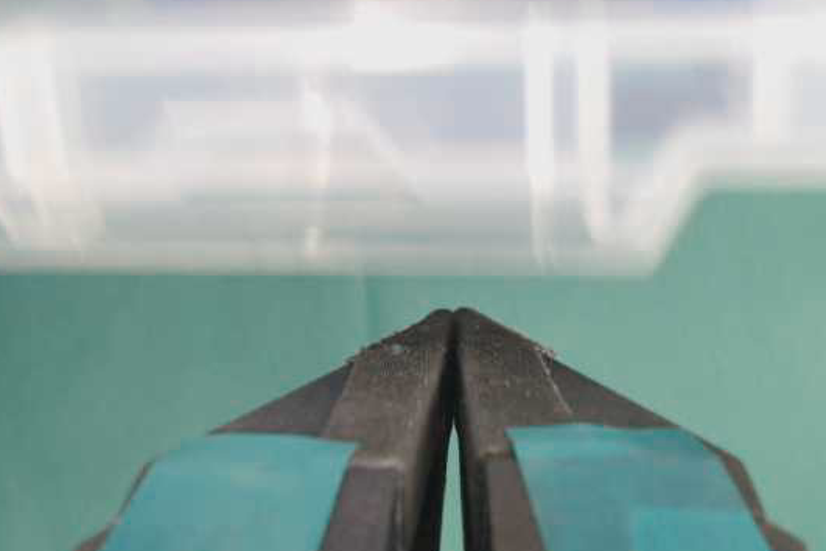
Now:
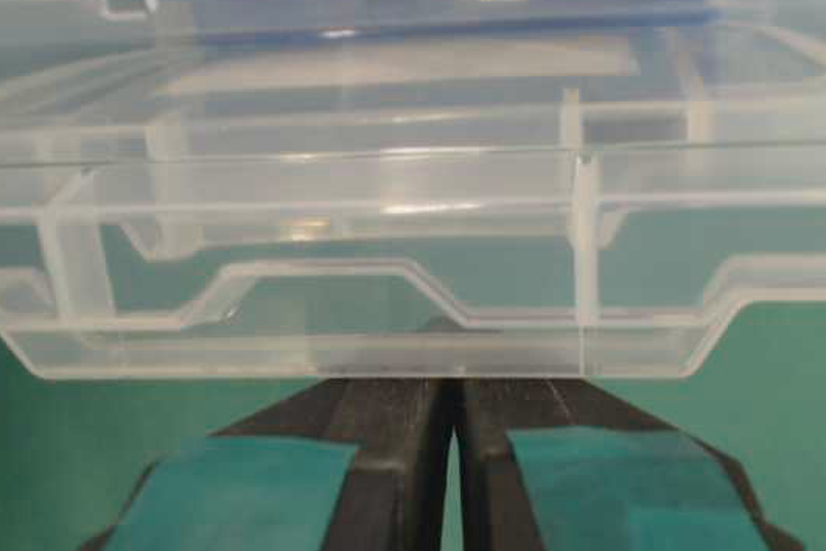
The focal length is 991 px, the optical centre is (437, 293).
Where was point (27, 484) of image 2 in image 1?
out of view
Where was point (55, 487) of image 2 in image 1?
out of view
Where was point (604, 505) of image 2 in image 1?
on the gripper
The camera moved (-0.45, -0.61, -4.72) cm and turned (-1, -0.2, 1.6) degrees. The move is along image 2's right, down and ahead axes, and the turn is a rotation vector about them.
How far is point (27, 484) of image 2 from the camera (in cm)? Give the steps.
Same point in image 1: out of view, so can't triangulate
Estimated depth: about 38.4 cm
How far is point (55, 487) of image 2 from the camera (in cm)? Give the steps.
Same point in image 1: out of view, so can't triangulate
Estimated depth: about 38.3 cm
